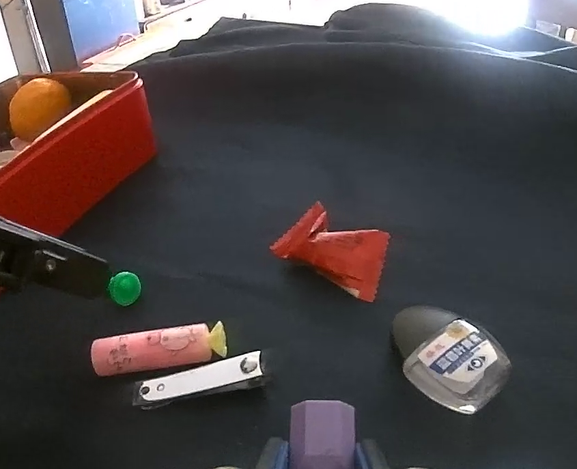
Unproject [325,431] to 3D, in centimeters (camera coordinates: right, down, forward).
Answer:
(1.0, 5.4, 13.3)

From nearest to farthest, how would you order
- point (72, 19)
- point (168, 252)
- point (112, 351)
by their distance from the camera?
point (112, 351) → point (168, 252) → point (72, 19)

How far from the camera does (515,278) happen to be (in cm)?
23.5

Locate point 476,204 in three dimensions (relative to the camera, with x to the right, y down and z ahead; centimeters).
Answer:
(10.8, -2.0, 28.4)

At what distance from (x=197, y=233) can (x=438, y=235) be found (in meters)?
0.13

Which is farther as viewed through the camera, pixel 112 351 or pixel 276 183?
pixel 276 183

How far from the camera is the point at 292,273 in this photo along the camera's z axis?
0.26 m

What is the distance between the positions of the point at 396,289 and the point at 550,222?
0.11m

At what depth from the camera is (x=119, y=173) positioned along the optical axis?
1.129 feet

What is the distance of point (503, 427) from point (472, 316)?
2.34 inches

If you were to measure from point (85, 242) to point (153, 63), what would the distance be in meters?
0.22

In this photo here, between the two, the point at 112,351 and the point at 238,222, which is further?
the point at 238,222

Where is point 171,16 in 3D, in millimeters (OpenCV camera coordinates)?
(-653, -1231, 2606)

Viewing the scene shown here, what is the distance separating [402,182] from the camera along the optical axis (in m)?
0.31

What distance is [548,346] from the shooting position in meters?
0.20

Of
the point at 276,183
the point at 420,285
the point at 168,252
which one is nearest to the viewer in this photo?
the point at 420,285

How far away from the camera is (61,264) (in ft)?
0.56

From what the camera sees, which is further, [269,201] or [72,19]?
[72,19]

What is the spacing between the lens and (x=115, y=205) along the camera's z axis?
32.7 cm

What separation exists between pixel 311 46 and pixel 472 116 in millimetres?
138

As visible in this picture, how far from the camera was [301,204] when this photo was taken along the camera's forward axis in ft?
0.98

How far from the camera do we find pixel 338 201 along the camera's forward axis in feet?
0.98

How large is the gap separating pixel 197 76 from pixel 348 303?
276mm
